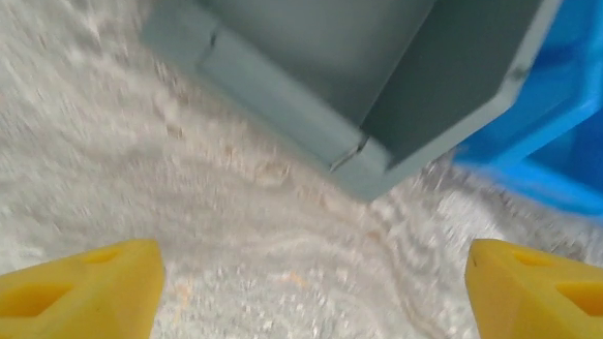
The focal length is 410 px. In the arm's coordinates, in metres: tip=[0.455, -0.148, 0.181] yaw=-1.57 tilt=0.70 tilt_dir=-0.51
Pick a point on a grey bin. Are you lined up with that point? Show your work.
Grey bin: pixel (368, 4)
Going straight down, the gripper lands at: (211, 206)
Error right in the picture: about 0.106 m
Error up in the picture: about 0.140 m
Picture right, in the arm's axes = (cos(yaw), sin(yaw)) = (cos(-1.57), sin(-1.57)) = (0.001, -1.000)
Picture up, in the arm's axes = (-sin(yaw), cos(yaw)) = (1.000, 0.001)
Move = error right * picture right + error up * picture up = 0.106 * (0.001, -1.000) + 0.140 * (1.000, 0.001) = (0.140, -0.106) m
Goal = tip + move = (0.455, -0.148) + (0.140, -0.106) = (0.595, -0.254) m
Distance to move = sqrt(0.140^2 + (-0.106)^2) = 0.176 m
Lined up (within 0.02 m)? 0.176 >= 0.02, so no
